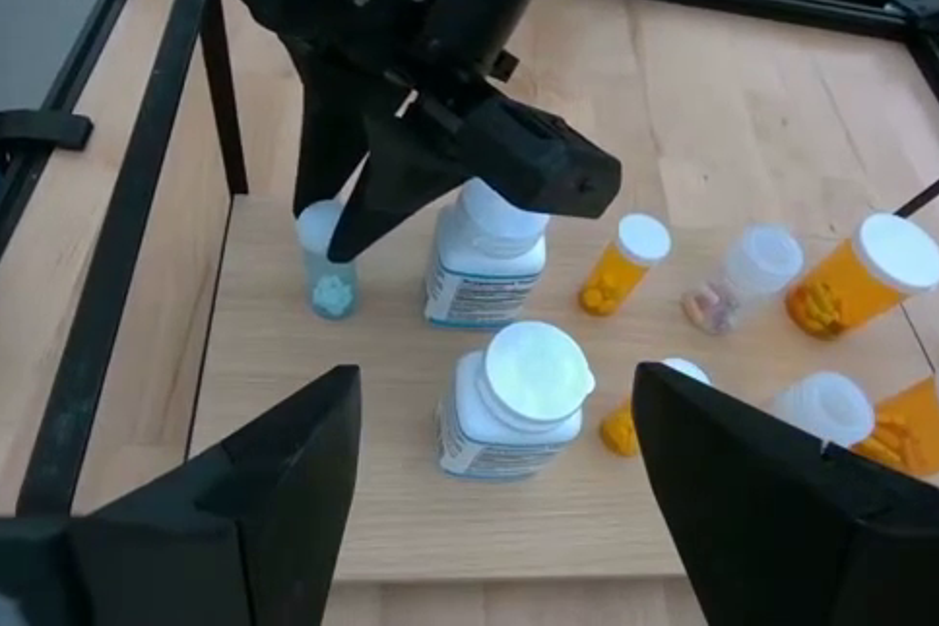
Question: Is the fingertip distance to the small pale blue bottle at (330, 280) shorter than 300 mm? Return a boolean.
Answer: true

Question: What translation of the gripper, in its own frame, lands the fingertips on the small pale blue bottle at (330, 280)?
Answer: left: 60 mm / down: 47 mm / forward: 179 mm

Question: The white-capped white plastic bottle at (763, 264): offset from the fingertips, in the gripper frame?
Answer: right: 147 mm / down: 42 mm / forward: 190 mm

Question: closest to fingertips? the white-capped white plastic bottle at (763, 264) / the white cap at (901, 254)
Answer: white-capped white plastic bottle

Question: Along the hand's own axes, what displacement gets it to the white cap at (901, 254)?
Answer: right: 222 mm / down: 41 mm / forward: 201 mm

